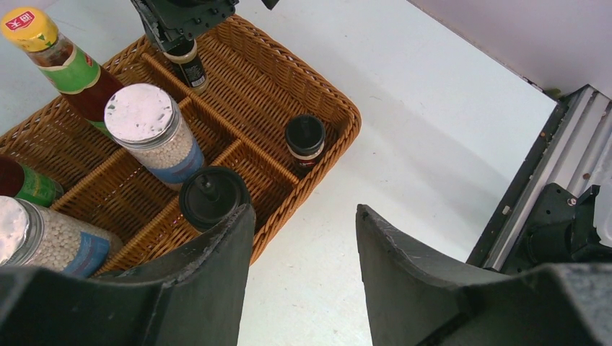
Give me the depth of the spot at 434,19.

About 54 centimeters.

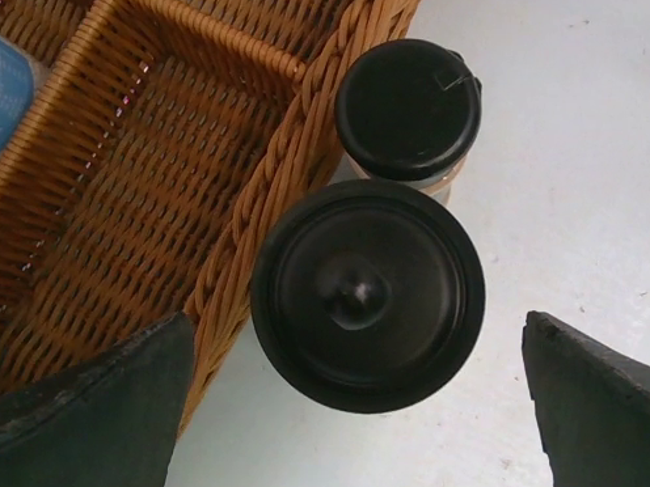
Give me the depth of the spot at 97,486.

About 10 centimeters.

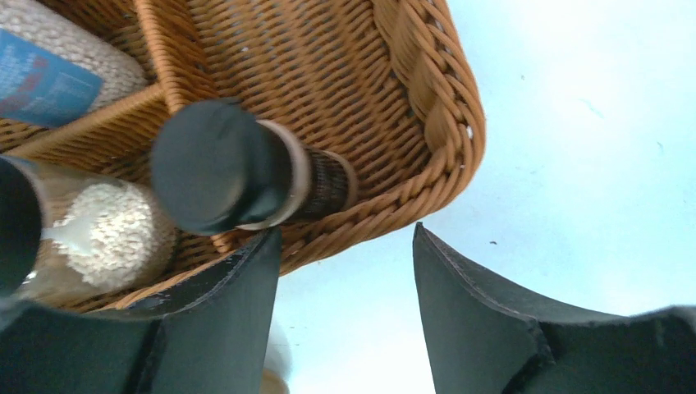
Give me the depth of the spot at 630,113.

About 19 centimeters.

